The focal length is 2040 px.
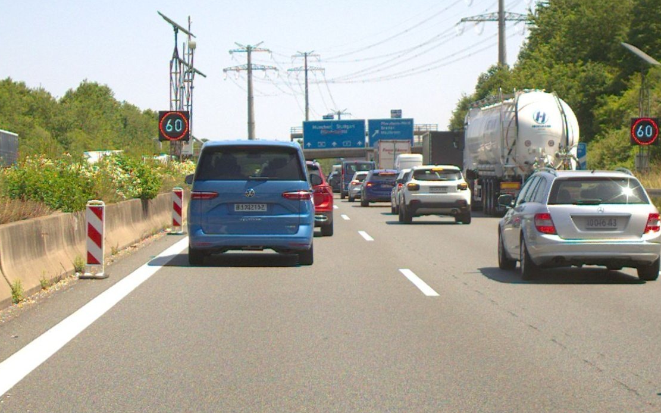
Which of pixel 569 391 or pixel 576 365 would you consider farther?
pixel 576 365

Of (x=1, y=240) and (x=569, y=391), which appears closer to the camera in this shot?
(x=569, y=391)

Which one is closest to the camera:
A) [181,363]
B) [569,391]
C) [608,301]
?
[569,391]

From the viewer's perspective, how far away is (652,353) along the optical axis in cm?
1632

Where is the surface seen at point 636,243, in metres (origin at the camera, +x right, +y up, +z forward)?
(3.78, -0.45, 25.28)

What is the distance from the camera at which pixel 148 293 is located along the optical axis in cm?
2340

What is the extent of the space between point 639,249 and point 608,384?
11.5 m

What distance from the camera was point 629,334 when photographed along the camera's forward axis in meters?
18.1

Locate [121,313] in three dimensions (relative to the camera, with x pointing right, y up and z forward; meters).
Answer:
(-2.06, -1.05, 20.05)

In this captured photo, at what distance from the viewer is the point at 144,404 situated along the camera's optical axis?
500 inches

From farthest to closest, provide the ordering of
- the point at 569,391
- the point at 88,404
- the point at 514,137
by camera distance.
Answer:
the point at 514,137 > the point at 569,391 > the point at 88,404

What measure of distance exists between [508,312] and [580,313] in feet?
2.36

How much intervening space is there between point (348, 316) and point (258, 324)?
155 centimetres

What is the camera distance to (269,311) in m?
20.6

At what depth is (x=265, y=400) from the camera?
1299 centimetres

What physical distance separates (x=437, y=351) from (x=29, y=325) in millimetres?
4187

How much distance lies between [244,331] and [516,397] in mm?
5440

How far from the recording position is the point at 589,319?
19.6 metres

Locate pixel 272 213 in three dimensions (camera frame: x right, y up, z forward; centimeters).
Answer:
(-84, -10, 2975)

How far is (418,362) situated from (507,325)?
3.43m

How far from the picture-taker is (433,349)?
1677 centimetres

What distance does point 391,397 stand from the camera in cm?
1323
